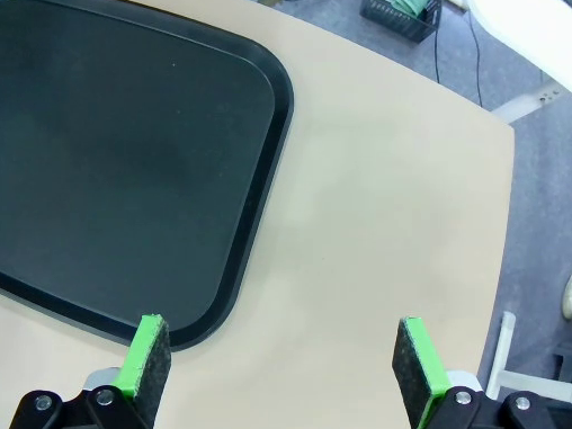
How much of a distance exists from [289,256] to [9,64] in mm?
302

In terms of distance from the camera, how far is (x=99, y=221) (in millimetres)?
289

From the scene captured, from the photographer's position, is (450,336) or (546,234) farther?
(546,234)

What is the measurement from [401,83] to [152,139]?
242 millimetres

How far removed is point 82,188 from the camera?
0.947 ft

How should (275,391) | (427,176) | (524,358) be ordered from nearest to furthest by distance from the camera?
(275,391) < (427,176) < (524,358)

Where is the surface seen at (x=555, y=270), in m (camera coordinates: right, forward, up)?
(1.149, 1.455, -0.248)

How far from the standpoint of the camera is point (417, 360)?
0.354 feet

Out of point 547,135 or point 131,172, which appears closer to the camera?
point 131,172

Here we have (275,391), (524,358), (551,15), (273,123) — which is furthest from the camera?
(524,358)

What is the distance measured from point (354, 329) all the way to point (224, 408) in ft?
0.41

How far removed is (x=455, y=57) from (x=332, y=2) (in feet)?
1.85

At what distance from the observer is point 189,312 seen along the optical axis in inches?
11.63

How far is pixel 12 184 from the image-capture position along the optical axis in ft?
0.90

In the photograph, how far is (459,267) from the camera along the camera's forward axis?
364 mm

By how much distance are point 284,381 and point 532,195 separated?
156.6 centimetres

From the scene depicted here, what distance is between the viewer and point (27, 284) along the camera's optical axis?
0.874ft

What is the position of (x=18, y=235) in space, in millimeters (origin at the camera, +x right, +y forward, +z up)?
(-209, 270, -18)

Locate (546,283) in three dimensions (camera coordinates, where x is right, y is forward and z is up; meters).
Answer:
(1.083, 1.432, -0.293)

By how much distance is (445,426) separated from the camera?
80 mm

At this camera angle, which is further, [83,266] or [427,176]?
[427,176]

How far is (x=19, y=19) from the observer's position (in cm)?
29.1

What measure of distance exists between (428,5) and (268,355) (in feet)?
5.10
